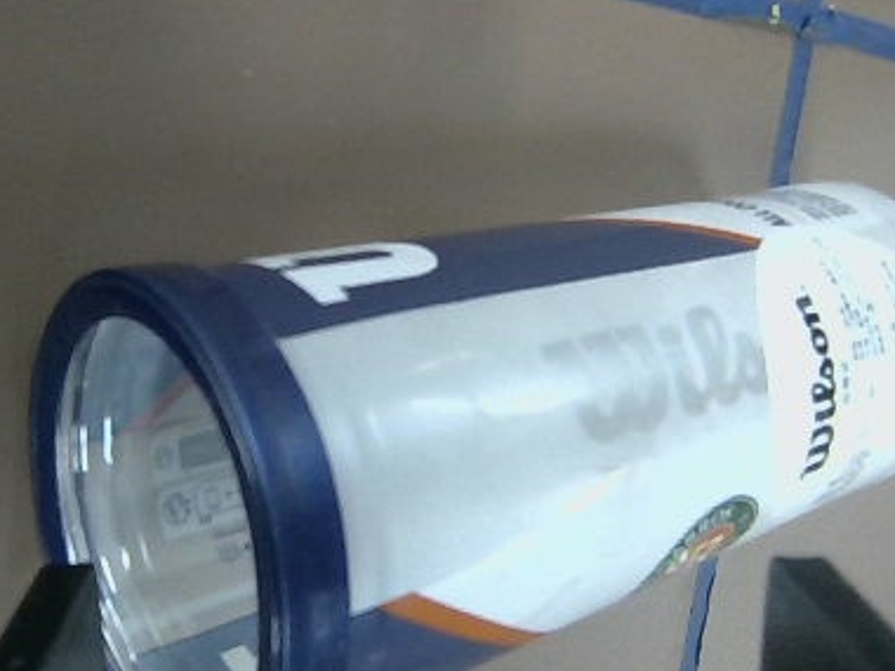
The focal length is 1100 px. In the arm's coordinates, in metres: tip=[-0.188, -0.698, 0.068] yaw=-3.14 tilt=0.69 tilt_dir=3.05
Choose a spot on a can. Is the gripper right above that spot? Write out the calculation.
Can: at (568, 441)
Spot straight below the gripper: (430, 585)
Error right in the picture ≈ 0.023 m
Error up in the picture ≈ 0.017 m
Picture right, in the arm's axes = (cos(yaw), sin(yaw)) = (cos(-3.14), sin(-3.14)) = (-1.000, -0.002)
Picture up, in the arm's axes = (-sin(yaw), cos(yaw)) = (0.002, -1.000)
Move = error right * picture right + error up * picture up = 0.023 * (-1.000, -0.002) + 0.017 * (0.002, -1.000) = (-0.023, -0.017) m
New position = tip + move = (-0.188, -0.698) + (-0.023, -0.017) = (-0.211, -0.715) m
Length of the move = sqrt((-0.023)^2 + (-0.017)^2) = 0.029 m
Lined up (within 0.02 m)? 0.029 >= 0.02, so no
